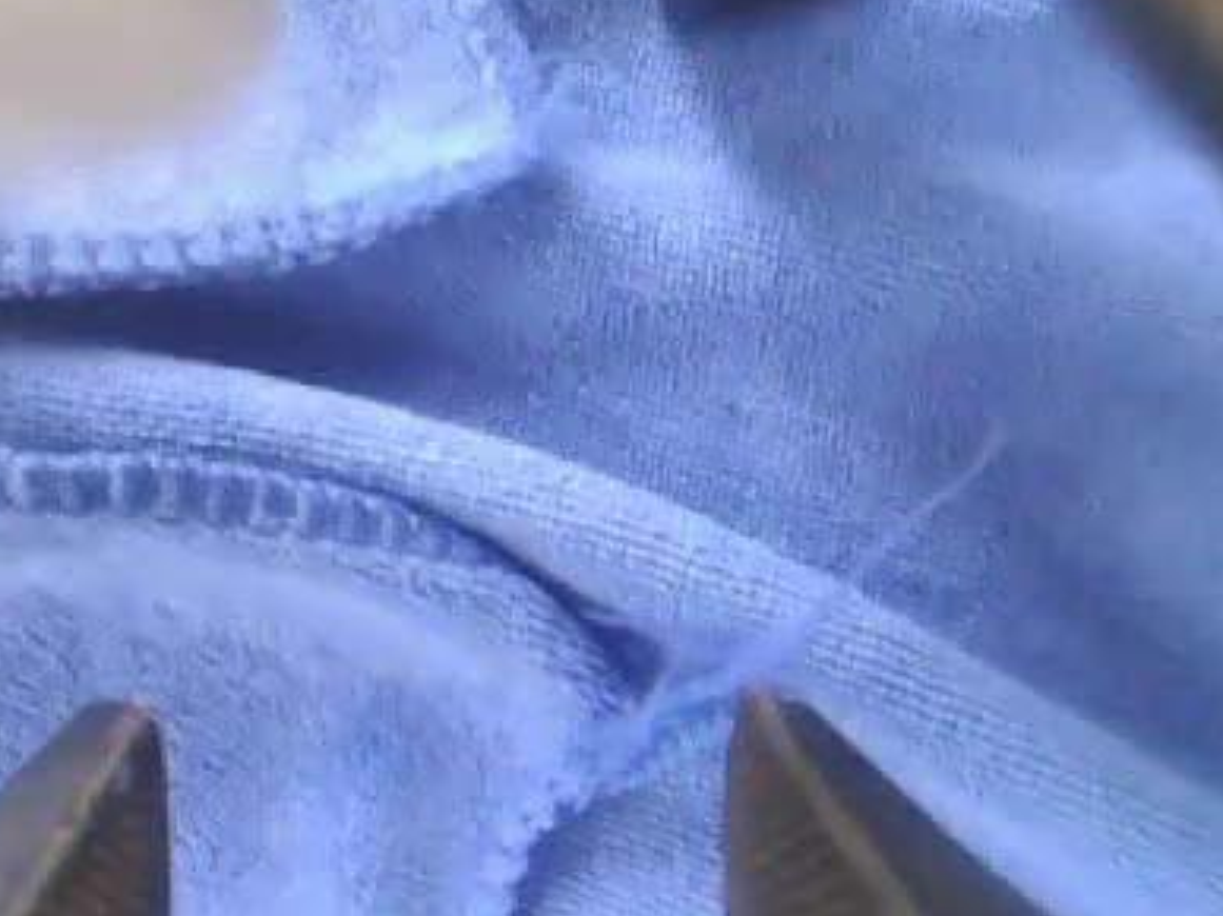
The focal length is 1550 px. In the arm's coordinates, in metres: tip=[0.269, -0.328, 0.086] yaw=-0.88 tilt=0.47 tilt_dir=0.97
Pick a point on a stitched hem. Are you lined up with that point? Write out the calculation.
Stitched hem: pixel (504, 879)
Going straight down, the gripper lands at: (498, 730)
Gap right in the picture ≈ 0.000 m
Gap up in the picture ≈ -0.016 m
Picture right, in the arm's axes = (cos(yaw), sin(yaw)) = (cos(-0.88), sin(-0.88)) = (0.637, -0.771)
Picture up, in the arm's axes = (-sin(yaw), cos(yaw)) = (0.771, 0.637)
Move = gap right · picture right + gap up · picture up = 0.000 · (0.637, -0.771) + (-0.016) · (0.771, 0.637) = (-0.012, -0.010) m
Target = tip + move = (0.269, -0.328) + (-0.012, -0.010) = (0.257, -0.338) m
Distance to move = √((-0.012)² + (-0.010)²) = 0.016 m
Lined up (within 0.02 m)? 0.016 < 0.02, so yes
